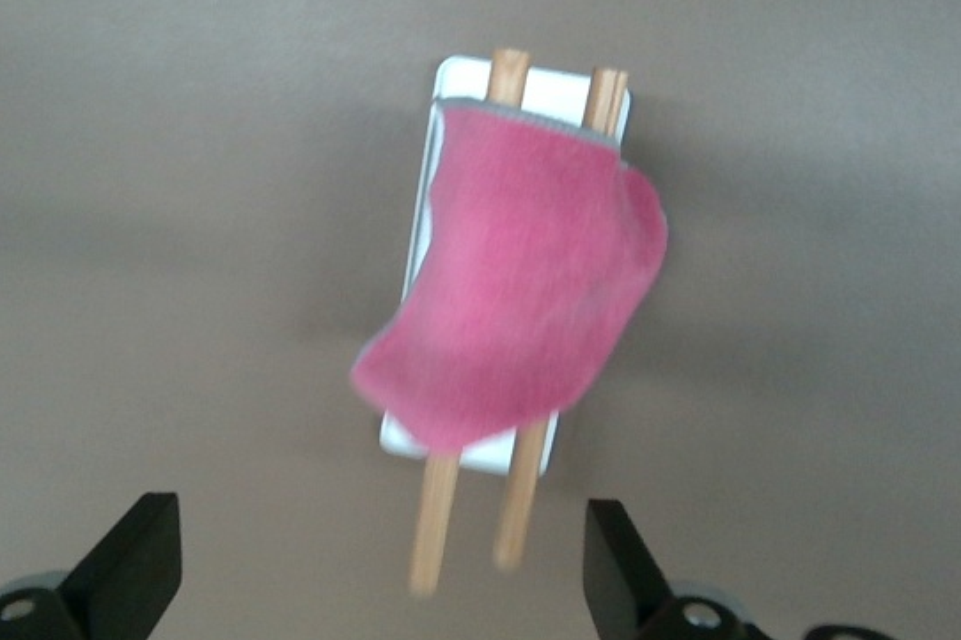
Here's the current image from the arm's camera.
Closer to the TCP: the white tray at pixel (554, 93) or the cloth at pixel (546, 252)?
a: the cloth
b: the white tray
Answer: a
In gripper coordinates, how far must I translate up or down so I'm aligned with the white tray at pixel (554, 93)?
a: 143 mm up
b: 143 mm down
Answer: a
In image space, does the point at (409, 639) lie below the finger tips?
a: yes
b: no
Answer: a
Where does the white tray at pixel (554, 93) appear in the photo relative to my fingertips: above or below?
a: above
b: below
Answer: a
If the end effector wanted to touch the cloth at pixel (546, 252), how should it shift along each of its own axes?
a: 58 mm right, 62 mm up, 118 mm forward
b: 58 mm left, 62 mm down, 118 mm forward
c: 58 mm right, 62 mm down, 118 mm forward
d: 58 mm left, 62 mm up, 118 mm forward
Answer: a
